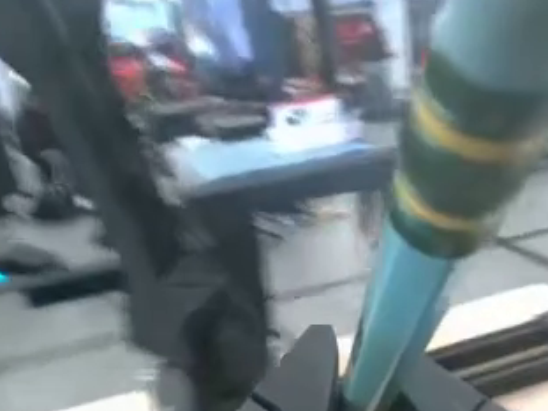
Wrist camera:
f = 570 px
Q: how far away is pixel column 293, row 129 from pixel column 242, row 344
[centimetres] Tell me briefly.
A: About 65.5 centimetres, straight-line.
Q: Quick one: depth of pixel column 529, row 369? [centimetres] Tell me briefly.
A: Close to 49.8 centimetres.
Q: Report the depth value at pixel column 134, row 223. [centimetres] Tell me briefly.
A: Maybe 36.8 centimetres.
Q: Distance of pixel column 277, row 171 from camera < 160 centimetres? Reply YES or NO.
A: YES
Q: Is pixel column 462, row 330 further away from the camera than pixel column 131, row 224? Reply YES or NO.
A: YES
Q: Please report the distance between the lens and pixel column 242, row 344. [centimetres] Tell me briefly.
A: 41.8 centimetres from the camera.
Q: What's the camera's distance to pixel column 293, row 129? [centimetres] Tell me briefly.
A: 102.6 centimetres from the camera.
